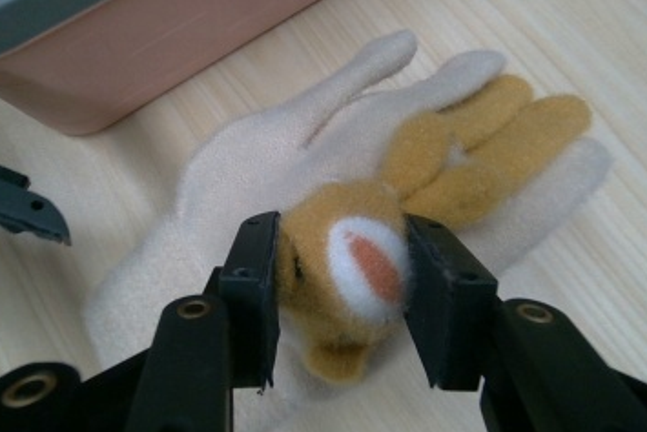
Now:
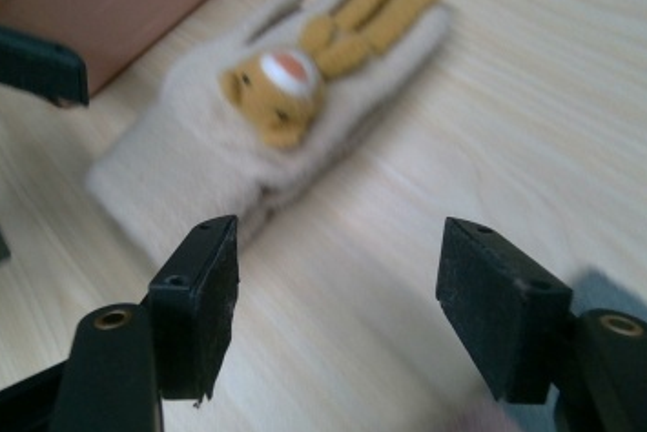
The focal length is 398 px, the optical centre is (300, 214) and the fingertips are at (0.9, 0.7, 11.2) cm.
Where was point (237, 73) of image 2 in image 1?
[287, 245]
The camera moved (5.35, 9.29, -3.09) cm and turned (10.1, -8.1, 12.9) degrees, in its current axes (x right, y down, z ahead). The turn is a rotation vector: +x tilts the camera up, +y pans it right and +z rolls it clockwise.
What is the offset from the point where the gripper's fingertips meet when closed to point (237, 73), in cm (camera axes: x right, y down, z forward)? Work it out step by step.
In image 1: (287, 245)
Lens distortion: small
Corrected for the turn = (287, 245) rotated by (-10.1, 8.1, -12.9) degrees = (359, 313)
Parallax in y = 313 - 73 = 240 px
Pixels from centre = 313 - 214 = 99 px
Depth = (focal length * move down - pixels from centre * move ahead) / parallax = (398 * 9.29 - 99 * (-3.09)) / 240 = (3697.42 - (-305.91)) / 240 = 4003.33 / 240 = 16.7 cm
Right of the camera = (x - centre x) * depth / focal length = (237 - 300) * 16.7 / 398 = -2.6 cm
Down from the camera = (y - centre y) * depth / focal length = (73 - 214) * 16.7 / 398 = -5.9 cm
From the fingertips = (right, down, depth) - fingertips = (-2.6, -5.9, 16.7) - (0.9, 0.7, 11.2) = (-3.5, -6.6, 5.5) cm
Would the fingertips close on that exact spot? no
